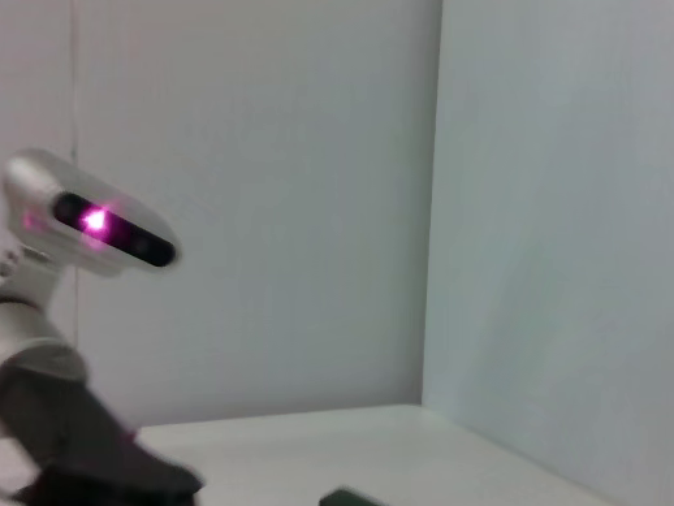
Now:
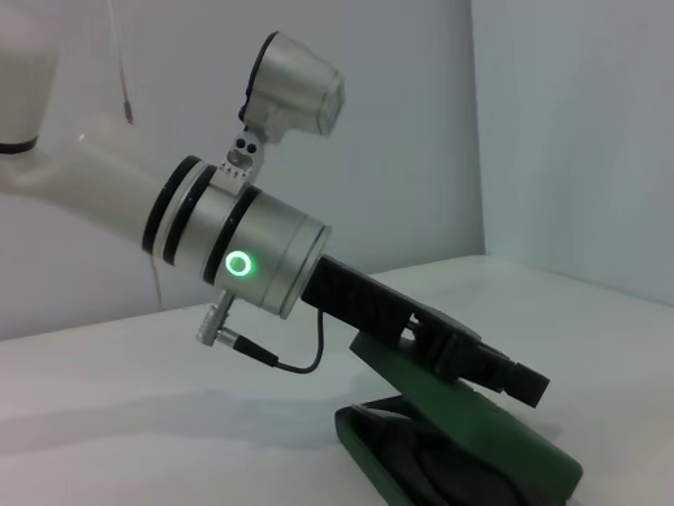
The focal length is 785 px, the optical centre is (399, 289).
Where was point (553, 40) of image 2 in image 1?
[501, 214]
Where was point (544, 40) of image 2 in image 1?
[493, 212]
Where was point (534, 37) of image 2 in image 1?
[483, 206]
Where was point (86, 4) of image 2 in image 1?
[44, 126]
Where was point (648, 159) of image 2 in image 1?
[582, 342]
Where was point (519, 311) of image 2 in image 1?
[444, 478]
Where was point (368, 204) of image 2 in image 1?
[306, 343]
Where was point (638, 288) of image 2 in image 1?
[564, 466]
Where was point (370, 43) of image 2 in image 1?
[326, 190]
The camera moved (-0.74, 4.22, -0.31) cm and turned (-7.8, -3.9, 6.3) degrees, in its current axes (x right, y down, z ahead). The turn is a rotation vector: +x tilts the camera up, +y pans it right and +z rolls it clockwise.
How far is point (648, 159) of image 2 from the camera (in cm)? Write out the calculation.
Same point in image 1: (582, 342)
Lens distortion: small
Corrected for the turn = (582, 342) rotated by (7.8, 3.9, -6.3) degrees = (639, 211)
Disparity in y = 211 - 159 = 52 px
Pixels from centre = 211 - 289 = -78 px
Depth = (focal length * move down - pixels from centre * move ahead) / disparity = (785 * 4.22 - (-78) * (-0.31)) / 52 = (3312.7 - 24.18) / 52 = 3288.52 / 52 = 63.2 cm
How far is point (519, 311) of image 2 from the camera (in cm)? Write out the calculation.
Same point in image 1: (444, 478)
Lens distortion: small
Corrected for the turn = (444, 478) rotated by (7.8, 3.9, -6.3) degrees = (511, 360)
Disparity in y = 360 - 311 = 49 px
Pixels from centre = 360 - 289 = 71 px
Depth = (focal length * move down - pixels from centre * move ahead) / disparity = (785 * 4.22 - 71 * (-0.31)) / 49 = (3312.7 - (-22.01)) / 49 = 3334.71 / 49 = 68.1 cm
